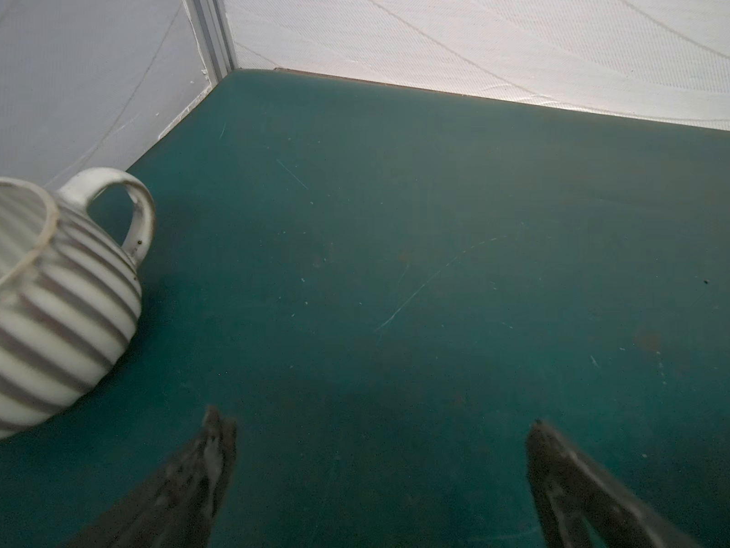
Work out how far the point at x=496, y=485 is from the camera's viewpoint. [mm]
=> 140 mm.
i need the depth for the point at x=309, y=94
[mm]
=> 367 mm.
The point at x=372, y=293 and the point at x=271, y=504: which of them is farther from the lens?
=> The point at x=372, y=293.
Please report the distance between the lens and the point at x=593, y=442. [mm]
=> 150 mm.
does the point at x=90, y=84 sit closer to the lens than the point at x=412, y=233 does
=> Nope.
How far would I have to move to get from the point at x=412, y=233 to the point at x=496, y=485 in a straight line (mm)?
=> 153 mm.
